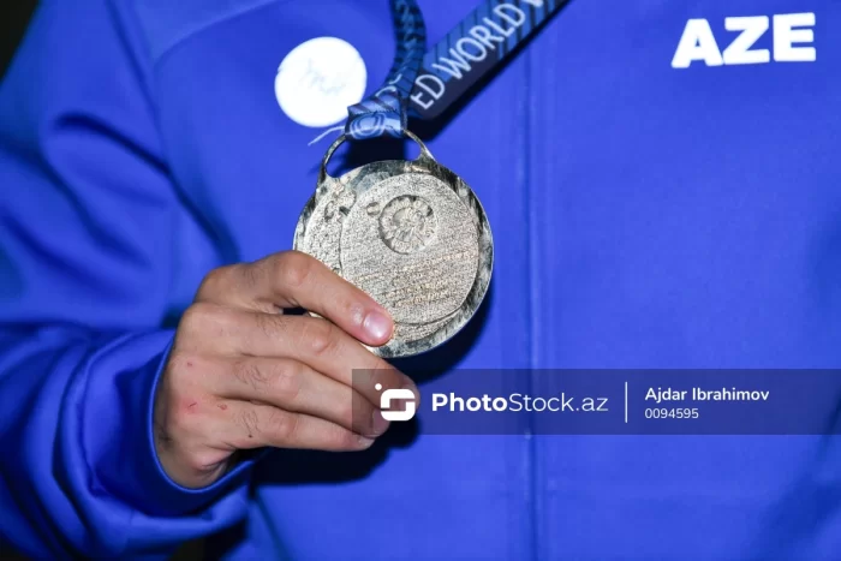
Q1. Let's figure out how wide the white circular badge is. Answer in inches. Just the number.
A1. 1.6

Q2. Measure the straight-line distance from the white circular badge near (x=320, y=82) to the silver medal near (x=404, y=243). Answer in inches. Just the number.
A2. 4.2

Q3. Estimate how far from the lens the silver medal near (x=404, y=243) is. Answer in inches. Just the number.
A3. 21.1

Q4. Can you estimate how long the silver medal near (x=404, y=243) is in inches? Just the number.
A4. 3.2

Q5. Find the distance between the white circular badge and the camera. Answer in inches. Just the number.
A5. 23.9

